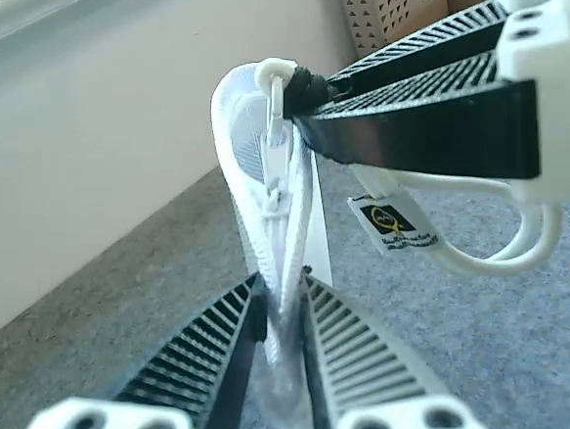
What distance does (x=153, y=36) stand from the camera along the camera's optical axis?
1.648ft

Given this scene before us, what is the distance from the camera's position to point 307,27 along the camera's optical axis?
2.130 ft

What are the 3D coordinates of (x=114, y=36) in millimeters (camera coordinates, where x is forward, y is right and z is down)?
(474, -183, -190)

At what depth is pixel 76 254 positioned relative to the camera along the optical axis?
20.55 inches

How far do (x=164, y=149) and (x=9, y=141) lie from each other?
0.555 feet

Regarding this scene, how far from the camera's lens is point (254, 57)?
0.604 metres

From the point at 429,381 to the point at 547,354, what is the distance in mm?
243

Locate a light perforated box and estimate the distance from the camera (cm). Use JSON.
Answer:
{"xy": [386, 4], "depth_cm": 67.4}

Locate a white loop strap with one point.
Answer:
(519, 239)

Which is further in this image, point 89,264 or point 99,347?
point 89,264

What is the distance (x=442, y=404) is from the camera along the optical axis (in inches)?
2.97

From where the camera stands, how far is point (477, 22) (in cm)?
12.8

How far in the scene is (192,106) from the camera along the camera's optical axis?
0.562m

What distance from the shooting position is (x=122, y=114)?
19.92 inches

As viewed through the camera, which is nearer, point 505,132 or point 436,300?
point 505,132

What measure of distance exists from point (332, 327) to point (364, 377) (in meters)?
0.017

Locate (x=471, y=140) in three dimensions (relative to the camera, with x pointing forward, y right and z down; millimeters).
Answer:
(95, 40, -16)

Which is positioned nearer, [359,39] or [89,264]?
[89,264]

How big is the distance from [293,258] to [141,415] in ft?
0.201
